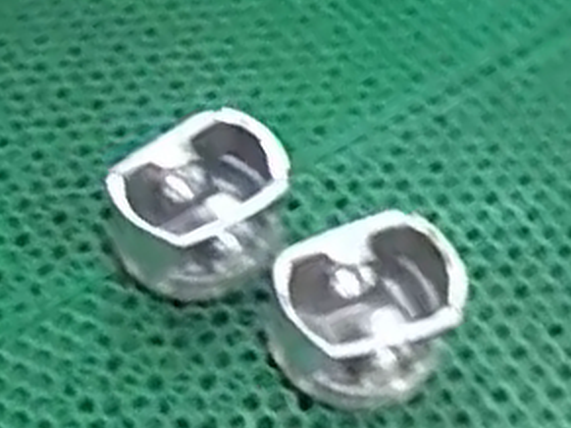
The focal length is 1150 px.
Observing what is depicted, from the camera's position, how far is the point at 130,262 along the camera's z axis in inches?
20.85

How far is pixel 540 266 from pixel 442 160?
7.2cm

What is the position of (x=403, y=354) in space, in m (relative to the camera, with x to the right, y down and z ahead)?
(0.048, 0.058, 0.480)

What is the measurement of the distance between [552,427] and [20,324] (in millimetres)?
236

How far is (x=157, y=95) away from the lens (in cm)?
60.0

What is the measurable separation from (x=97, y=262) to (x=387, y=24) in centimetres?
21.5

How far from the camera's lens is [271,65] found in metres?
0.614

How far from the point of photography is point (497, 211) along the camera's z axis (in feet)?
1.816

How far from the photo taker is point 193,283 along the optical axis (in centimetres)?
51.2

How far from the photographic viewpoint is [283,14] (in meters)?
0.637

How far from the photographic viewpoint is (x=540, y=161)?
570 millimetres

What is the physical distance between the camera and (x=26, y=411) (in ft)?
1.615

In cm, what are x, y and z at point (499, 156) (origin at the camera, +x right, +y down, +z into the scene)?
(10.4, -2.8, 57.3)

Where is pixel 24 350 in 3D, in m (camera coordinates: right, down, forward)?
(-0.117, 0.061, 0.508)

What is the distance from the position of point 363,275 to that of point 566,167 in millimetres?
133

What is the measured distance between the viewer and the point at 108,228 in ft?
1.778
